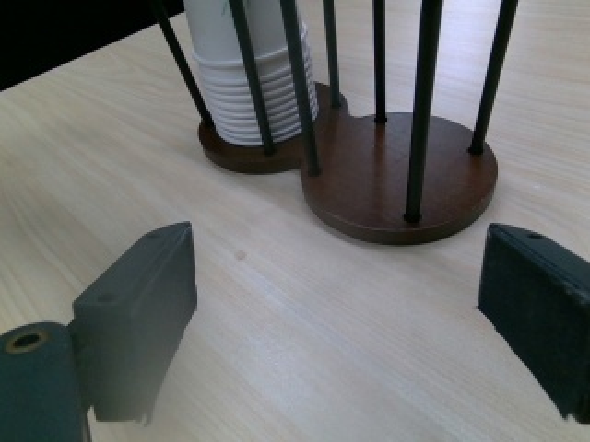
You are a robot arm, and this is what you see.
### Tell me the distance from the viewpoint to the holder @ (391, 174).
A: 21.8 centimeters B: 11.0 centimeters C: 7.8 centimeters D: 15.5 centimeters
A

### For this image, determine the depth of the point at (528, 315).
A: 8.1 centimeters B: 17.2 centimeters
A

### the point at (410, 23) or the point at (35, 183) nearer to camera
A: the point at (410, 23) B: the point at (35, 183)
B

